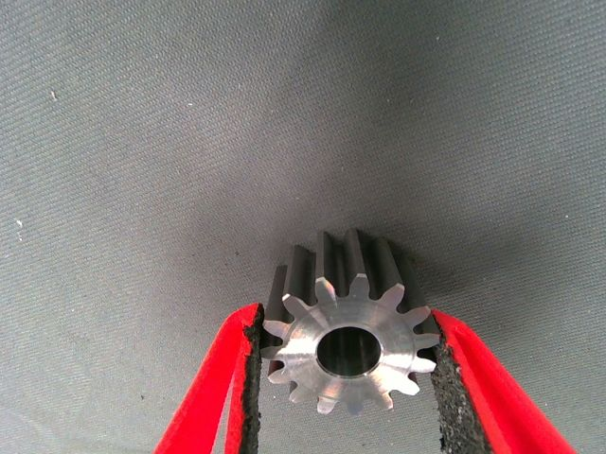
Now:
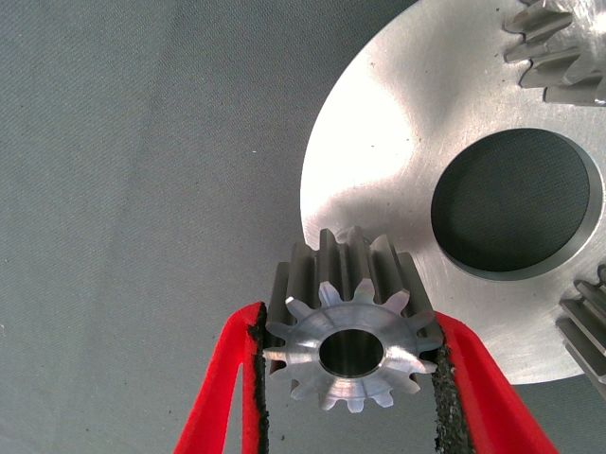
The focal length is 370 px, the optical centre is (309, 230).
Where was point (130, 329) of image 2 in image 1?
[261, 245]
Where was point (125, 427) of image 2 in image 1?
hidden
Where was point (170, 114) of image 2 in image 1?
out of view
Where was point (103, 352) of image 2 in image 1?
[198, 282]
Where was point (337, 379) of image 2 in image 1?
moved
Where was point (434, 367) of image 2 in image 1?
on the gripper
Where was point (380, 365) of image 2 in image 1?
moved
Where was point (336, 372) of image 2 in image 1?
moved
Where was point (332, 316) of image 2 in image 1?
moved
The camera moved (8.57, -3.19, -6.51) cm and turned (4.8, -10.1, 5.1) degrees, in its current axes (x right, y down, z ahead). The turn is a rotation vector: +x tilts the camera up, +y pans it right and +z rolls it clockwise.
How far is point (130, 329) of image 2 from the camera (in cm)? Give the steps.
Same point in image 1: (261, 245)
Lens distortion: small
With the camera's turn undone = (261, 245) rotated by (-4.8, 10.1, -5.1) degrees = (329, 277)
Disparity in x = 329 - 130 = 199 px
Pixels from centre = 329 - 309 = 20 px
Depth = (focal length × move right - pixels from centre × move ahead) / disparity = (370 × 8.57 - 20 × (-6.51)) / 199 = (3170.9 - (-130.2)) / 199 = 3301.1 / 199 = 16.6 cm
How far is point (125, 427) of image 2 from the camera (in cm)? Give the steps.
Same point in image 1: hidden, so can't triangulate
Depth by eye ≈ 18.7 cm
